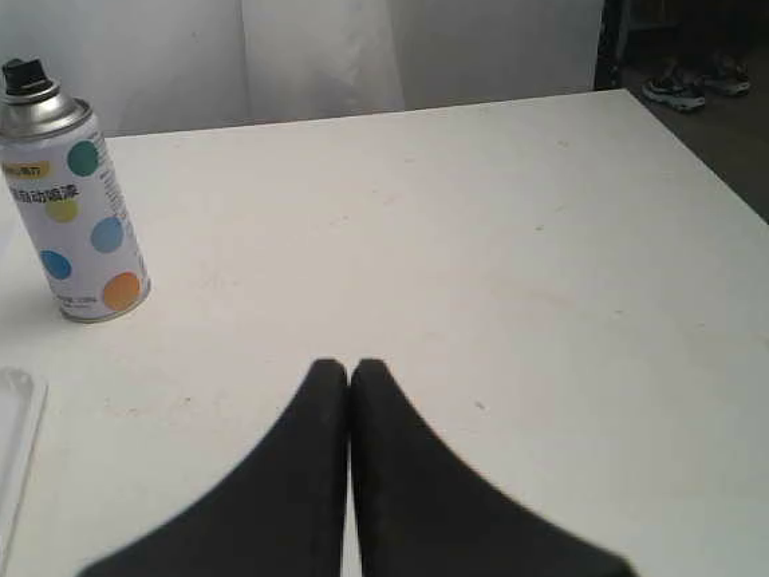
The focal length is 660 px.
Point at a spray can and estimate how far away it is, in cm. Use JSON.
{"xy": [73, 222], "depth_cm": 40.0}
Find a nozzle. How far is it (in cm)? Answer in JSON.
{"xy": [23, 74], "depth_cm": 37.1}
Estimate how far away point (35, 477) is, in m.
0.343
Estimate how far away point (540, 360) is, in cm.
38.8
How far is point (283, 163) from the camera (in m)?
0.633
